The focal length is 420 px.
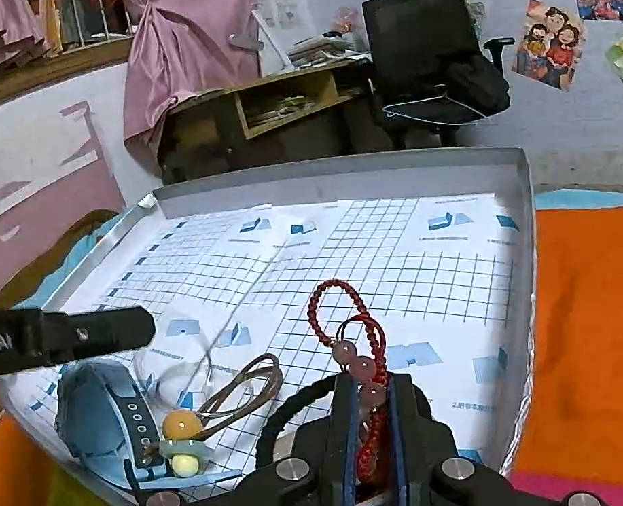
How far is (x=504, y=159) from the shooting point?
23.0 centimetres

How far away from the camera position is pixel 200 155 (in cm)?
113.7

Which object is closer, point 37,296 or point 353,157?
point 353,157

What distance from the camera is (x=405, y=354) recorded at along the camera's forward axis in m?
0.17

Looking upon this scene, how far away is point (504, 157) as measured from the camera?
229 millimetres

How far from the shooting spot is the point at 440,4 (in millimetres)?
1491

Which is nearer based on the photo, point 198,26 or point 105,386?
point 105,386

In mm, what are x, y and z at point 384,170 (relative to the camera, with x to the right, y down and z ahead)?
(48, -56, 276)

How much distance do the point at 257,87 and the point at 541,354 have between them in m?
1.13

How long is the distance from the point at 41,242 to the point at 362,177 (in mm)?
996

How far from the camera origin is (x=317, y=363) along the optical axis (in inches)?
7.18

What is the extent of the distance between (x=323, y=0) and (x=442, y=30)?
716 mm

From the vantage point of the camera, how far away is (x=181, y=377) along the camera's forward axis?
20.9cm

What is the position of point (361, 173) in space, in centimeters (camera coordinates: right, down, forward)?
(3.4, -5.5, 28.5)

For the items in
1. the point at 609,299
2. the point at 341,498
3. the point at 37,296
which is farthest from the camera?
the point at 37,296

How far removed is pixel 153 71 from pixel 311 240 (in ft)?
3.75

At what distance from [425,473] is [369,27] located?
1828 mm

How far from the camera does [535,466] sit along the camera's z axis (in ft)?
0.38

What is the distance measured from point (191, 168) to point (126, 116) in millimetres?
270

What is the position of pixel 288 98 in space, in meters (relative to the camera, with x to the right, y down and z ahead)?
(-0.082, -0.485, 1.254)

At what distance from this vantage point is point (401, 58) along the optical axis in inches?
59.83

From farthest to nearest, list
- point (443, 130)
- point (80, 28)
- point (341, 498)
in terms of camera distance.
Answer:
point (443, 130) > point (80, 28) > point (341, 498)

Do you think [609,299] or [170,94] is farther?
[170,94]
